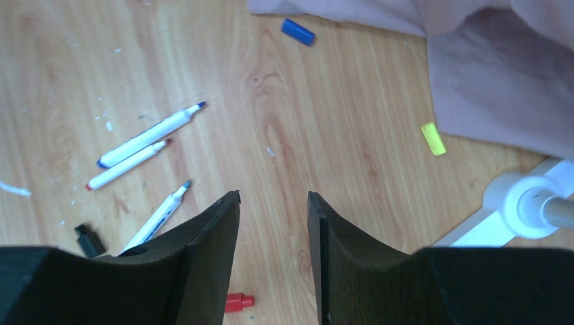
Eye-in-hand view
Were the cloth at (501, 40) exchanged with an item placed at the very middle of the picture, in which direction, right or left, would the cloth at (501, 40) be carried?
left
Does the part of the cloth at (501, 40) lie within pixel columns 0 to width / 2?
no
